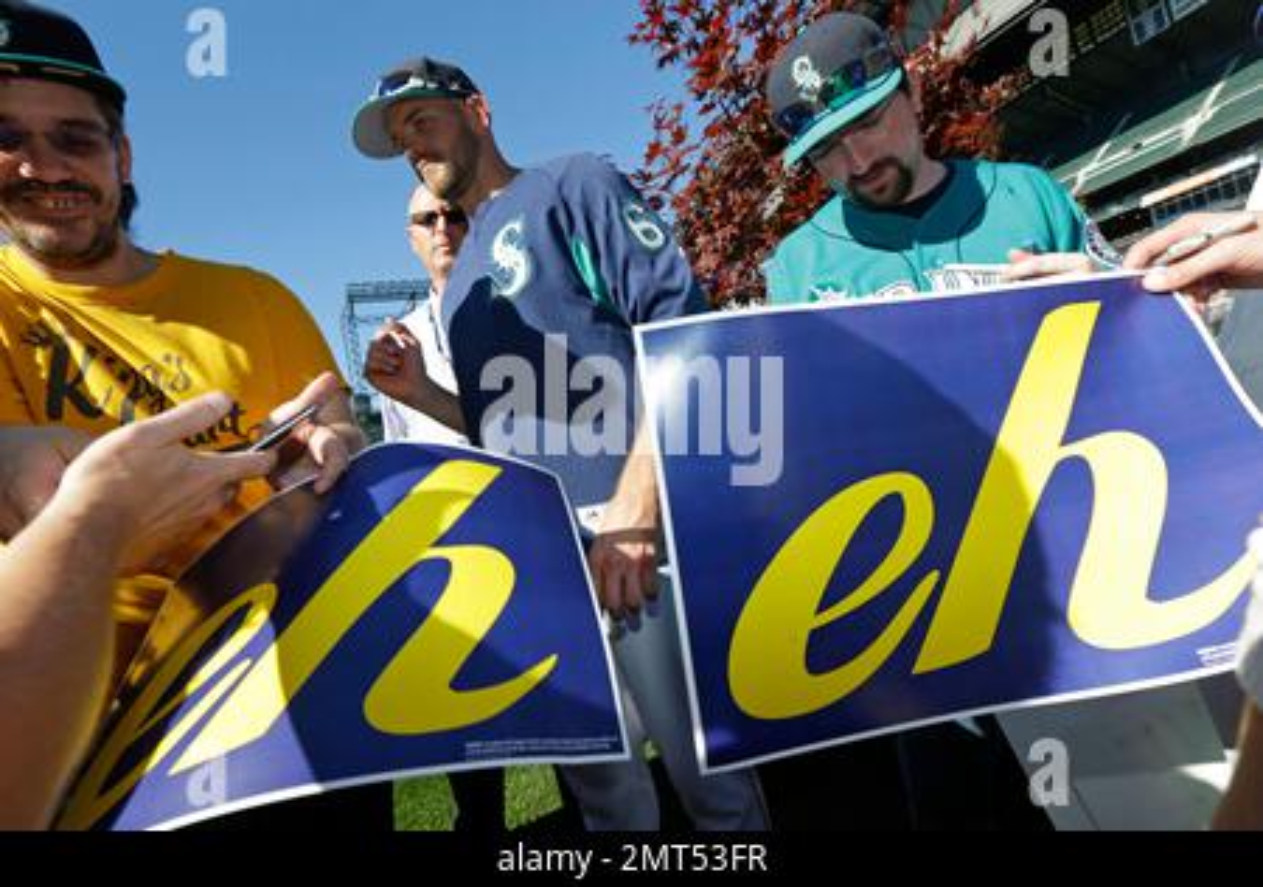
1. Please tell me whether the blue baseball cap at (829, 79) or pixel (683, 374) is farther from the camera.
The blue baseball cap at (829, 79) is deeper.
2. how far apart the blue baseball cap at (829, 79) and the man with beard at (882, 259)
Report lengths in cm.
The distance is about 27.0 cm.
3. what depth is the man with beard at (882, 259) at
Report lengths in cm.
Looks like 129.9 cm.
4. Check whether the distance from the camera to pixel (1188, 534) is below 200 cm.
Yes
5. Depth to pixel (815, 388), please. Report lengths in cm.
I'd estimate 97.3 cm.
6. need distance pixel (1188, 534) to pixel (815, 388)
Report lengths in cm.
About 40.4 cm, straight-line.
